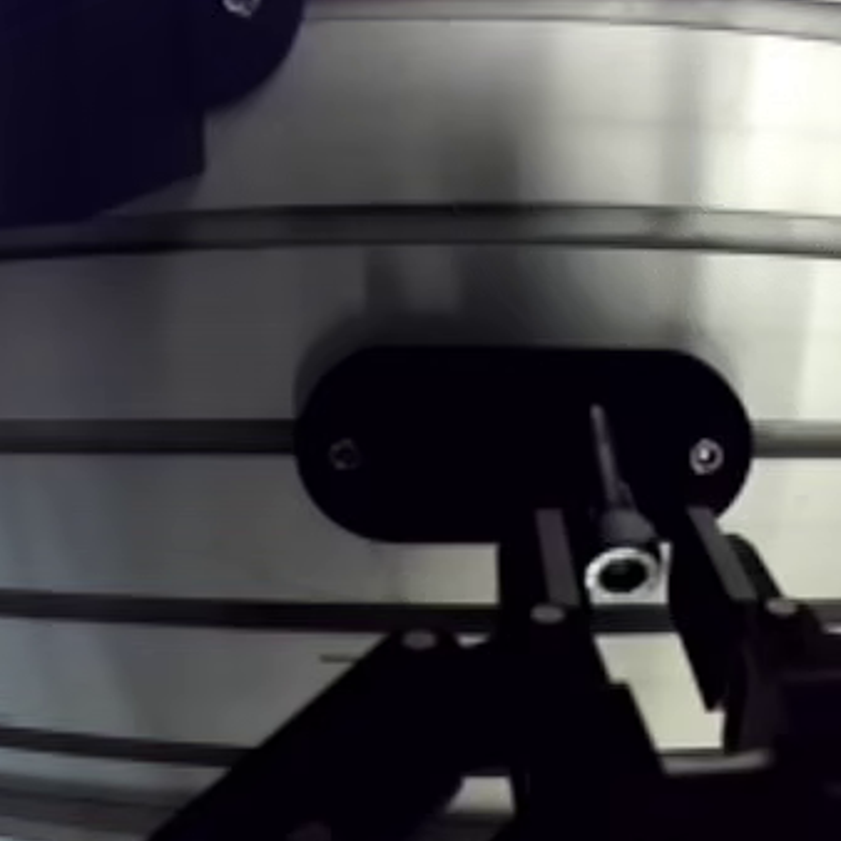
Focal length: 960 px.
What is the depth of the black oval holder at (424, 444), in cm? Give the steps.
True size ≈ 10.5 cm
Edge pixels: (292, 445), (752, 445)
Size in the image = 752 - 292 = 460 px
Depth = focal length * true size / size in the image = 960 * 10.5 / 460 = 21.9 cm
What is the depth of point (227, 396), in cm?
22.0
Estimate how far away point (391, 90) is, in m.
0.192
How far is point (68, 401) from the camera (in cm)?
22.1
